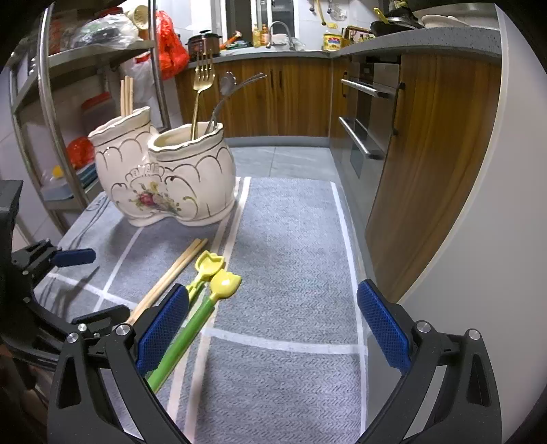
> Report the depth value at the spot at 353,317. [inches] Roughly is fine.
6
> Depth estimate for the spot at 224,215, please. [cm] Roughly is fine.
23
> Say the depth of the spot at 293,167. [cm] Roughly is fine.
137
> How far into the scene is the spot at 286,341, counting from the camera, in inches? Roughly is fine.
5
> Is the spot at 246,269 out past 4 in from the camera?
Yes.
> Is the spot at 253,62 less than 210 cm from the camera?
Yes.
